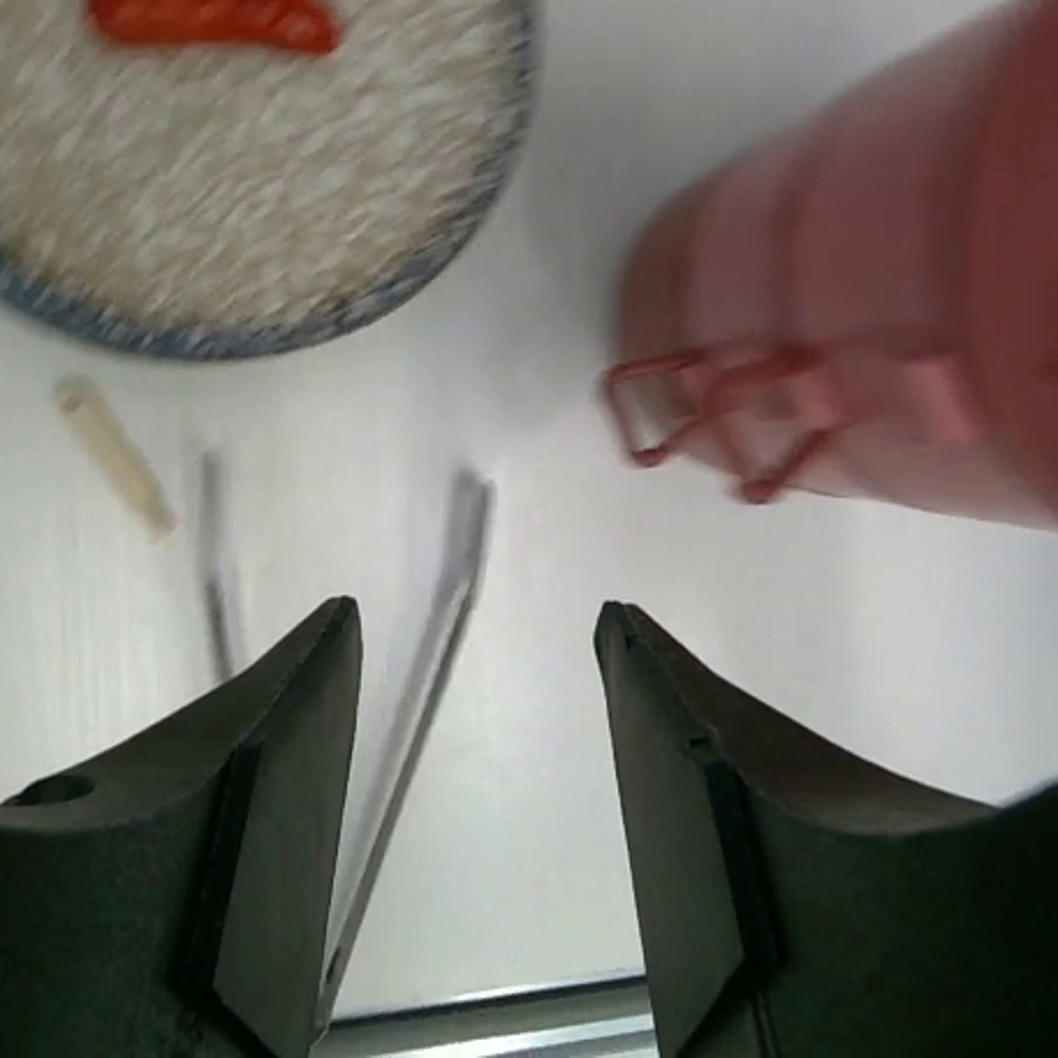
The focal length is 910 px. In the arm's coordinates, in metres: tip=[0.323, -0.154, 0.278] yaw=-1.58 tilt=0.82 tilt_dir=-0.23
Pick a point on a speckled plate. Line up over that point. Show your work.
Speckled plate: at (179, 202)
Where the gripper would land: (355, 510)
Gap right in the picture ≈ -0.072 m
Gap up in the picture ≈ 0.125 m
Picture right, in the arm's axes = (cos(yaw), sin(yaw)) = (cos(-1.58), sin(-1.58)) = (-0.009, -1.000)
Picture up, in the arm's axes = (-sin(yaw), cos(yaw)) = (1.000, -0.009)
Move = gap right * picture right + gap up * picture up = -0.072 * (-0.009, -1.000) + 0.125 * (1.000, -0.009) = (0.126, 0.071) m
Target = tip + move = (0.323, -0.154) + (0.126, 0.071) = (0.449, -0.083) m
Distance to move = sqrt(0.126^2 + 0.071^2) = 0.145 m
Lined up to begin with (within 0.02 m)? 0.145 >= 0.02, so no
